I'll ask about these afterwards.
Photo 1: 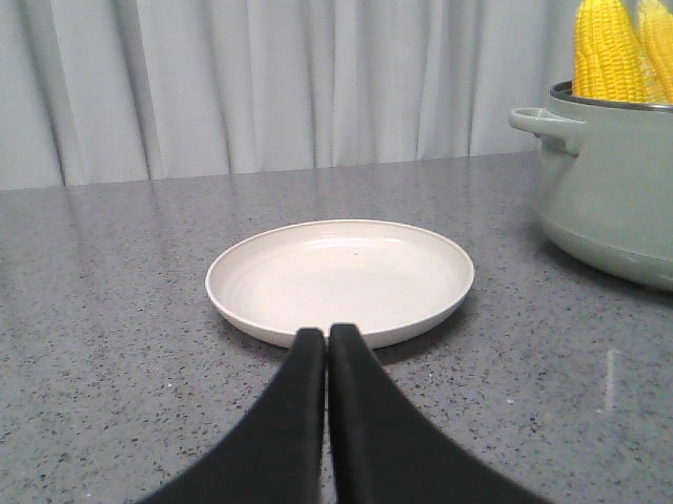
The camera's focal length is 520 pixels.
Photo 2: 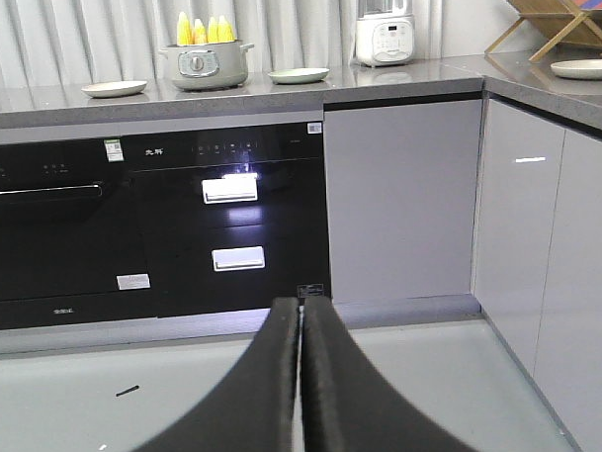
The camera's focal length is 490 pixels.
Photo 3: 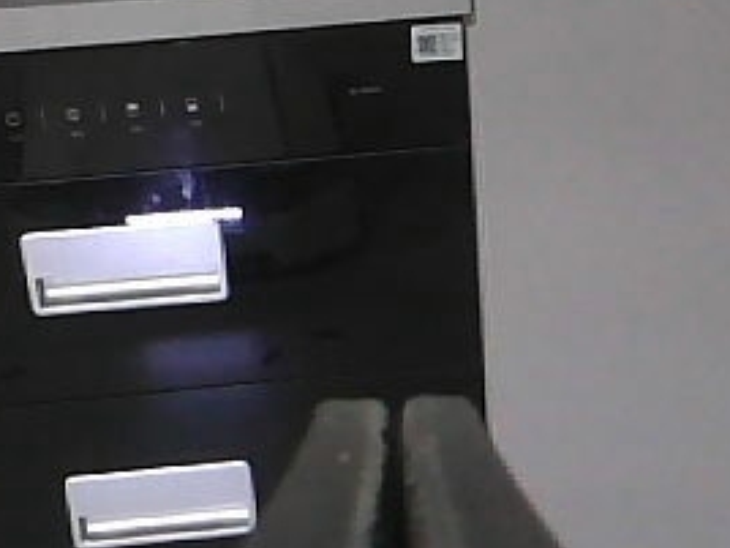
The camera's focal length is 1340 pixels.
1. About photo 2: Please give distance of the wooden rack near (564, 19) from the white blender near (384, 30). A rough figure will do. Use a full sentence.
The real-world distance between the wooden rack near (564, 19) and the white blender near (384, 30) is approximately 566 mm.
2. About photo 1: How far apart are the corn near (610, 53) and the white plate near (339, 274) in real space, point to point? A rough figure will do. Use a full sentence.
The vector from the corn near (610, 53) to the white plate near (339, 274) has a length of 270 mm.
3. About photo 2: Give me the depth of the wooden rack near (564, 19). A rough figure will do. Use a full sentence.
The camera sees the wooden rack near (564, 19) at a depth of 1555 mm.
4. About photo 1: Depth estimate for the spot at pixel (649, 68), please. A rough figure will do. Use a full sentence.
The spot at pixel (649, 68) lies at roughly 453 mm from the camera.
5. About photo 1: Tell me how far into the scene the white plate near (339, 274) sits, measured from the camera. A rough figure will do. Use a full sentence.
The white plate near (339, 274) has a depth from the camera of 426 mm.
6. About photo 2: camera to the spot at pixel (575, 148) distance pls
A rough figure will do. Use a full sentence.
Looking through the camera, the spot at pixel (575, 148) is about 968 mm away.
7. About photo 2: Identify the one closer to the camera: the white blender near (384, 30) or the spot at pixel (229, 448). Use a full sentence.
Between the white blender near (384, 30) and the spot at pixel (229, 448), the lens is nearest to the spot at pixel (229, 448).
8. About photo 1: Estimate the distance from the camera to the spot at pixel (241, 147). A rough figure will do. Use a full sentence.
The estimated depth of the spot at pixel (241, 147) from the camera is 793 mm.
